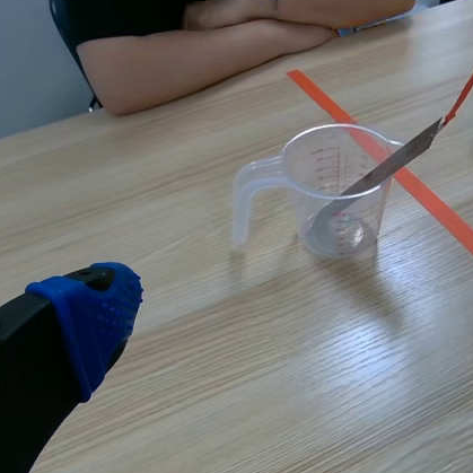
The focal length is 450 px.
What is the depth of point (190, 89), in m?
0.60
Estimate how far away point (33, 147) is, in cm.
56.0
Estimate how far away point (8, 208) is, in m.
0.49
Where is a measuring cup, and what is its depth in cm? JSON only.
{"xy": [324, 158], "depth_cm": 39.1}
